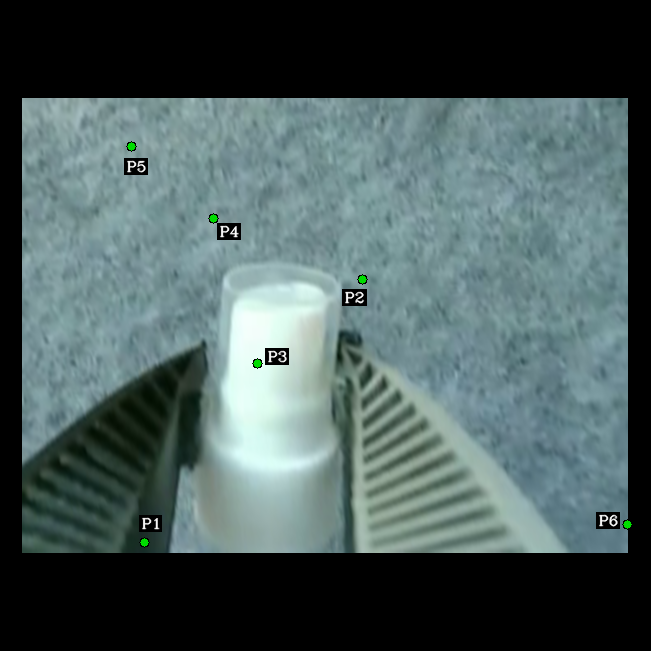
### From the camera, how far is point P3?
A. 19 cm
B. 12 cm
B.

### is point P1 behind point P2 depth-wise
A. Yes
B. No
B.

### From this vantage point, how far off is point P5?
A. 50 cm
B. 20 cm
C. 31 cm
B.

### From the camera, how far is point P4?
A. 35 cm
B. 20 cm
B.

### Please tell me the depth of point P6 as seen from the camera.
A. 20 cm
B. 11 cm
A.

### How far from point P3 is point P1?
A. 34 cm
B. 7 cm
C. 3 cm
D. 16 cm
C.

